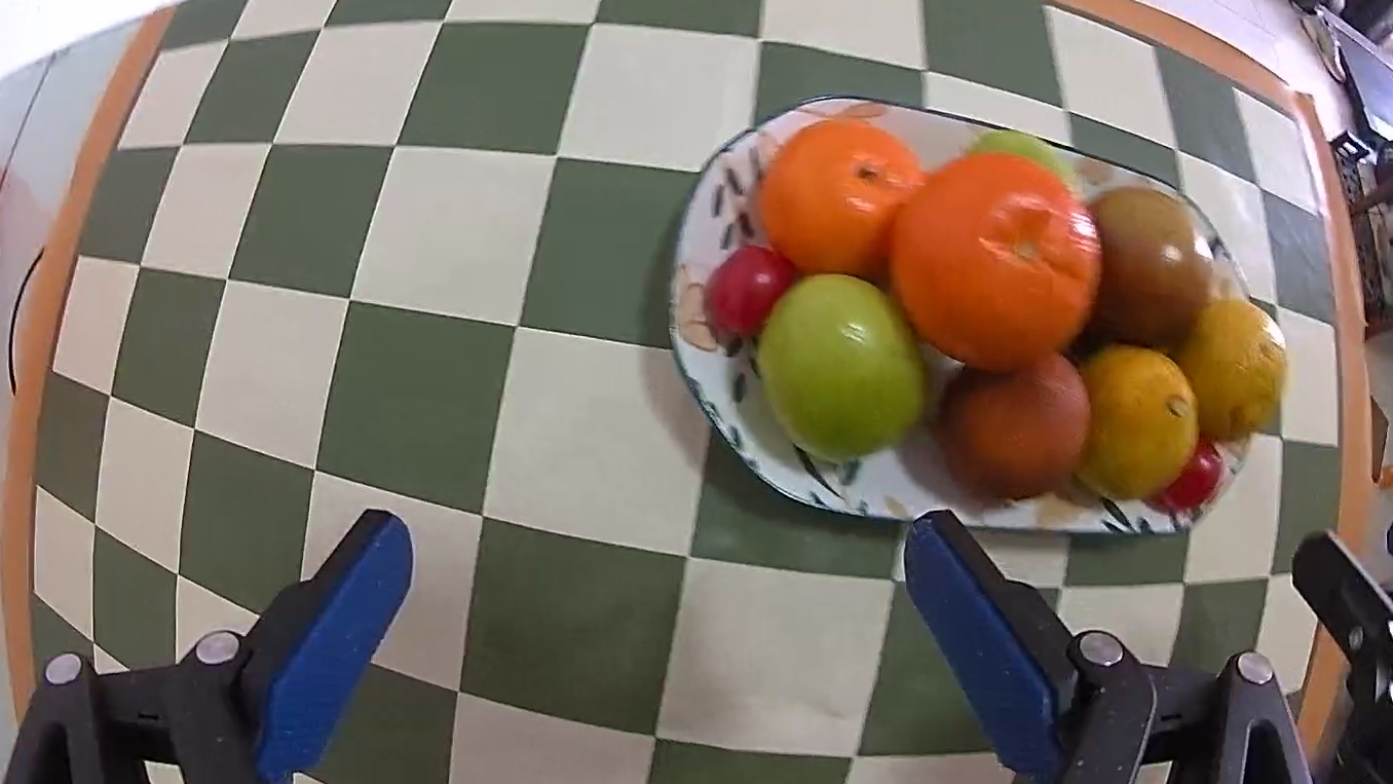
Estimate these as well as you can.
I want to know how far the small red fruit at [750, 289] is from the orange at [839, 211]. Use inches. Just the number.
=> 1.5
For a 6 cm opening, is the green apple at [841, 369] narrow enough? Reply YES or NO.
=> YES
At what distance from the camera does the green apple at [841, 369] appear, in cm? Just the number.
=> 17.3
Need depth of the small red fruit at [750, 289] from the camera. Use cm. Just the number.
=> 20.6
